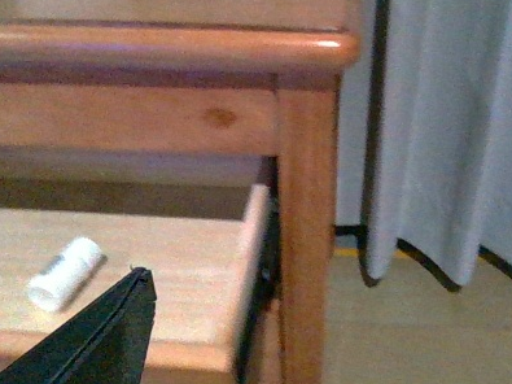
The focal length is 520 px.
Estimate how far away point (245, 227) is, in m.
0.370
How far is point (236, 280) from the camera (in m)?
0.321
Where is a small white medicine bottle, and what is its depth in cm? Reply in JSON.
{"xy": [66, 273], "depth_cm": 38.2}
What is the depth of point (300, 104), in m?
0.338
